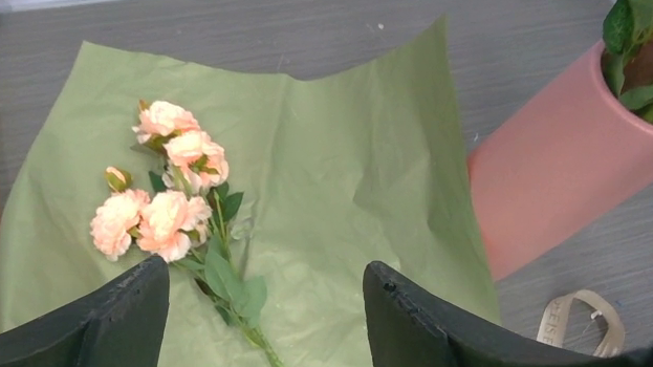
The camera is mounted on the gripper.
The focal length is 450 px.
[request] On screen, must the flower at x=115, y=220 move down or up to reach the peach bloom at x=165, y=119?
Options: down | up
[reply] up
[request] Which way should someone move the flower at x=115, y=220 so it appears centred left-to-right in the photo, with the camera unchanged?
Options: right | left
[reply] right
